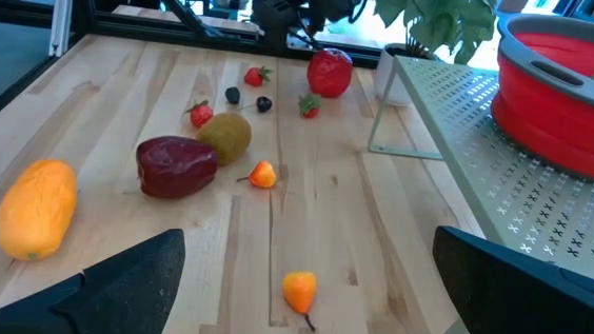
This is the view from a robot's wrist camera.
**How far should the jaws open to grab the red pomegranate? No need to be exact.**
76 millimetres

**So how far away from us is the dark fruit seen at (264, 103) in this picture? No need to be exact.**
530 millimetres

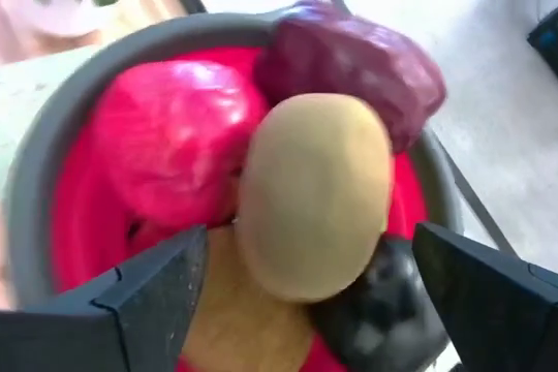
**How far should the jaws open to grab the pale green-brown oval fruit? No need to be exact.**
49 millimetres

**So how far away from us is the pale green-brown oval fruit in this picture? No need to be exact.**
100 millimetres

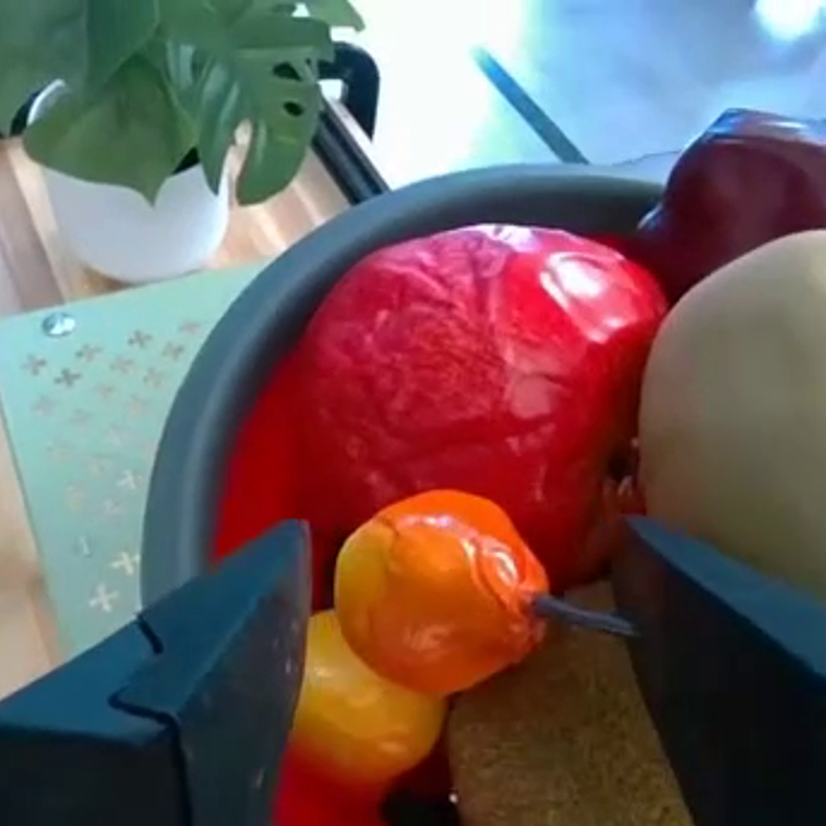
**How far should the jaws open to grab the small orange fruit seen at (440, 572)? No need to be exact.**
31 millimetres

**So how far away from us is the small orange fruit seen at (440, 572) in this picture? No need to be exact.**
117 millimetres

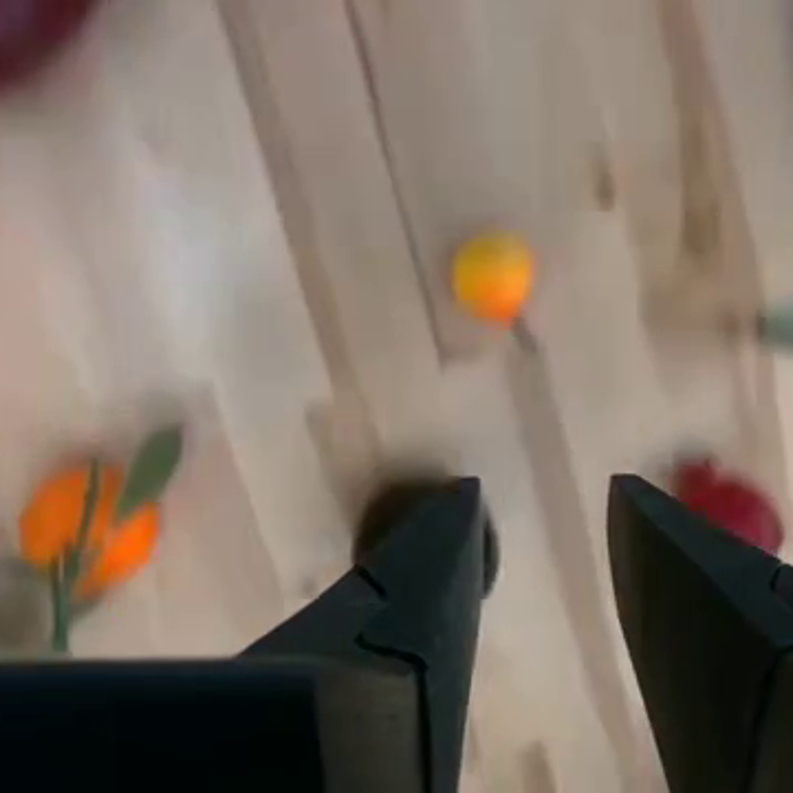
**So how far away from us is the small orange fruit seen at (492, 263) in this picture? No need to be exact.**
263 millimetres

